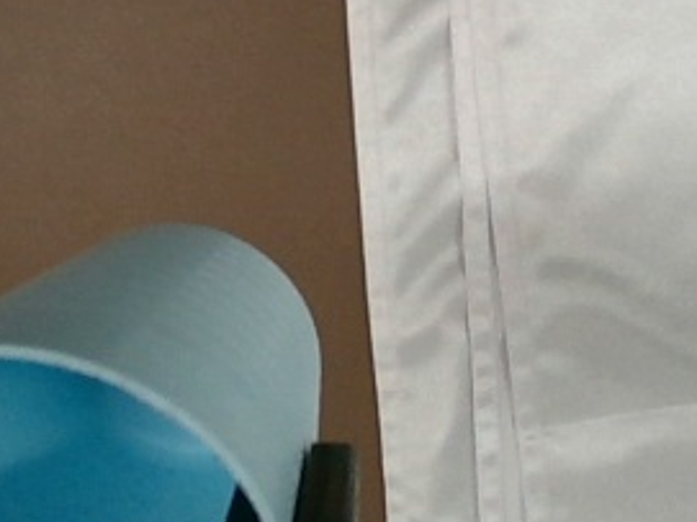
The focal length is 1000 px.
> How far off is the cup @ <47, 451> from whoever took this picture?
about 21.0 centimeters
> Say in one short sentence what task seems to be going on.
The gripper seems to be picking up or moving a cup.
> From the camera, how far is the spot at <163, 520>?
about 21.2 centimeters
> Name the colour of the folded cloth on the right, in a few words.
White or pale grey
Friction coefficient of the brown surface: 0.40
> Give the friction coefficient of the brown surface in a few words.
0.40
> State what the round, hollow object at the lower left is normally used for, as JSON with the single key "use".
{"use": "holding drinks"}
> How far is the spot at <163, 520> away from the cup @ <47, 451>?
about 2.8 centimeters
